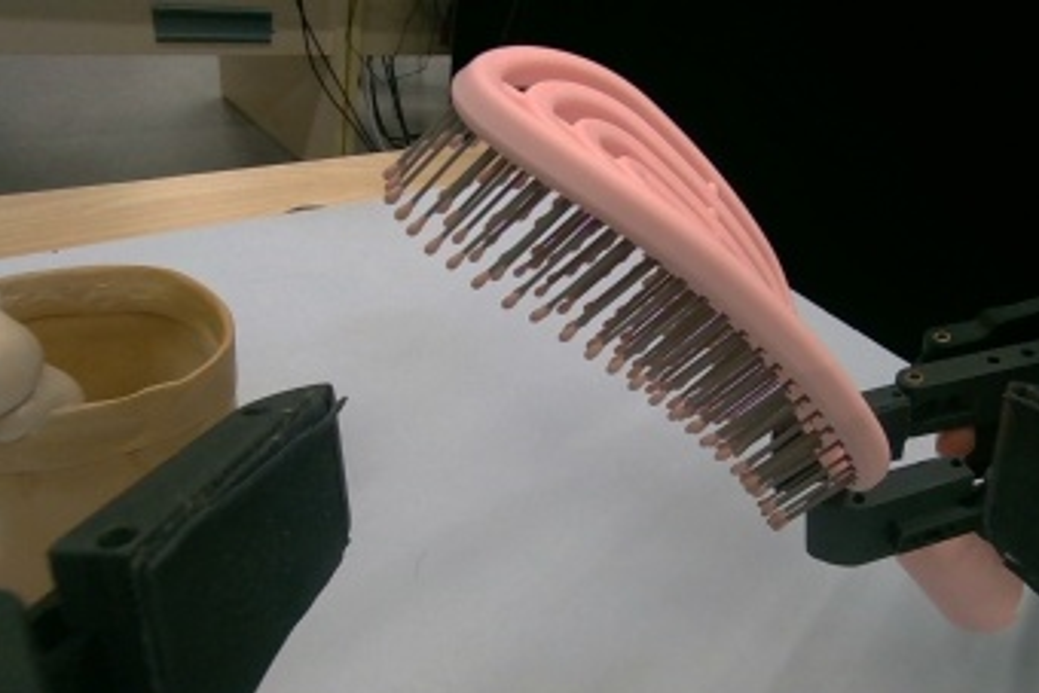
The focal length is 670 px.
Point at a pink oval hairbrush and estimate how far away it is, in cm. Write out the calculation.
Location: (737, 383)
Edges: (454, 107), (887, 455)
Size in pixels = sqrt((887 - 454)^2 + (455 - 107)^2) = 556 px
Physical size: about 9.9 cm
Distance from the camera = focal length * physical size / size in pixels = 670 * 9.9 / 556 = 11.9 cm
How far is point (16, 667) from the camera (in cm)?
4.8
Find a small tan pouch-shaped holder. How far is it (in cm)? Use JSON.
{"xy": [135, 328], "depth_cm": 22.2}
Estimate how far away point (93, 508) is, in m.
0.18
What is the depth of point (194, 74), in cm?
193.1
